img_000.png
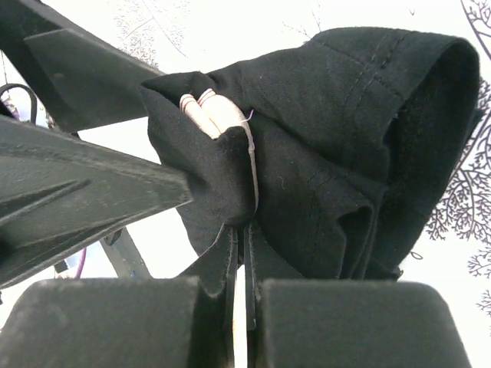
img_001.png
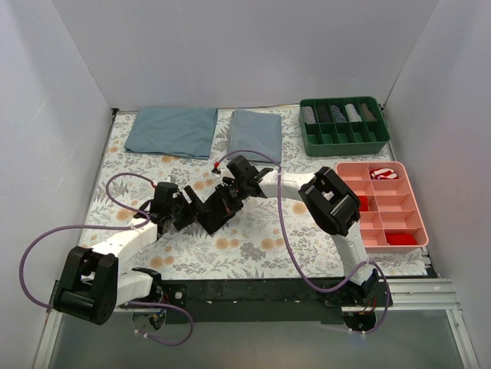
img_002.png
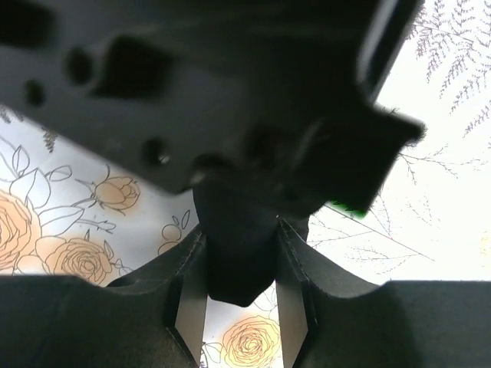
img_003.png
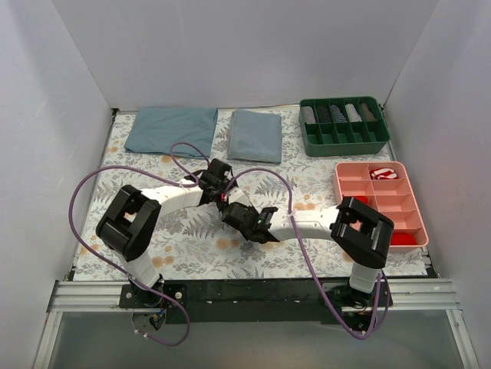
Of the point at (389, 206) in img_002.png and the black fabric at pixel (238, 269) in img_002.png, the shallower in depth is the black fabric at pixel (238, 269) in img_002.png.
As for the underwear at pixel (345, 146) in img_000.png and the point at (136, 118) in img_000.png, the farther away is the point at (136, 118) in img_000.png.
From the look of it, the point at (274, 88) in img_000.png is 106 millimeters from the camera.
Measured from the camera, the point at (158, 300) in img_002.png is 59 millimeters away.
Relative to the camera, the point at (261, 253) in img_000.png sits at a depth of 97 millimeters.
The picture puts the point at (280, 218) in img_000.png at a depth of 115 millimeters.
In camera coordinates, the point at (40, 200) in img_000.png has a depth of 93 millimeters.
